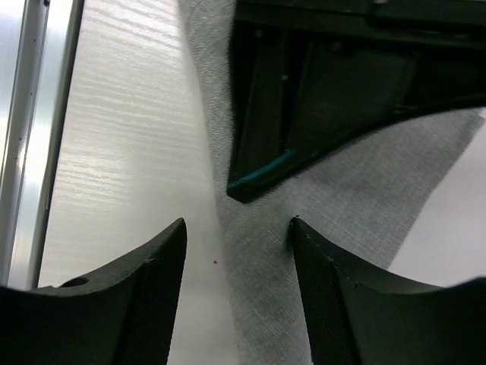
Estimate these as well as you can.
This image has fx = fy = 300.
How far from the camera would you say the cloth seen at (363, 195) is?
7.4 in
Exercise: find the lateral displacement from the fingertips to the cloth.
right 3.1 in
